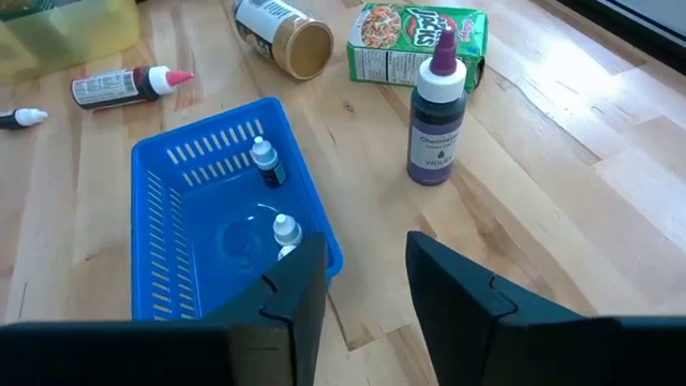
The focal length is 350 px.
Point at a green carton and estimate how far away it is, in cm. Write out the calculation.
Position in the image: (397, 28)
Opposite edges: (349, 38), (484, 51)
Span in pixels = √((484 − 349)² + (51 − 38)²) = 136 px
True span ≈ 12.1 cm
Distance = focal length × true span / span in pixels = 350 × 12.1 / 136 = 31.1 cm
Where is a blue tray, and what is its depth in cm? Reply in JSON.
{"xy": [206, 207], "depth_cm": 28.2}
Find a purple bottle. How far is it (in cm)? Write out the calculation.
Position in the image: (440, 95)
Opposite edges: (412, 104), (464, 109)
Span in pixels = √((464 − 412)² + (109 − 104)²) = 52 px
True span ≈ 3.2 cm
Distance = focal length × true span / span in pixels = 350 × 3.2 / 52 = 21.5 cm
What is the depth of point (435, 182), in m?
0.266
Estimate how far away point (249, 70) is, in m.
0.386
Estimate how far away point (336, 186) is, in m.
0.282
